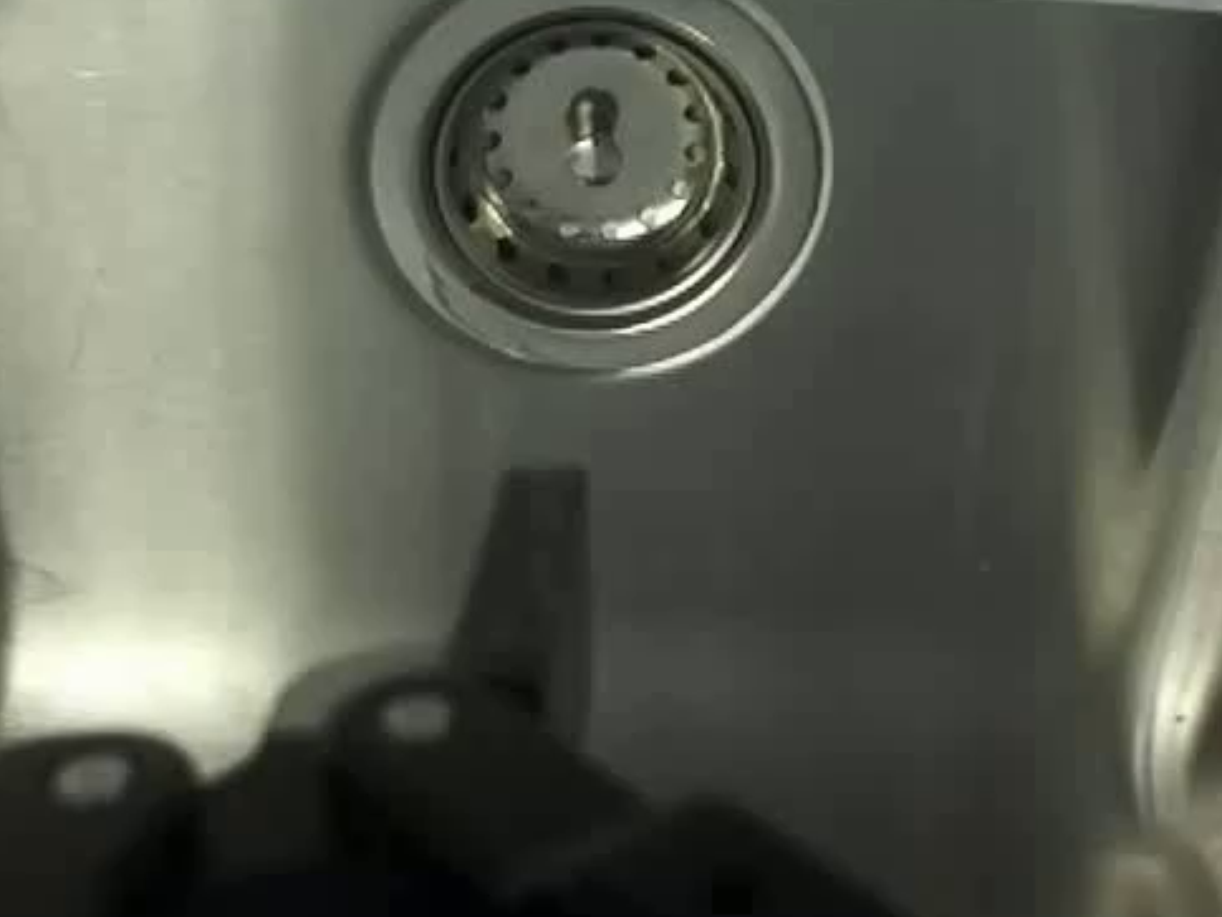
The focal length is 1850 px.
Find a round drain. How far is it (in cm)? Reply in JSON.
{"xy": [594, 165], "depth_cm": 48.6}
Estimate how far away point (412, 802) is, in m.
0.108
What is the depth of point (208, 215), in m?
0.466
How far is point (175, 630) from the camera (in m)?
0.517
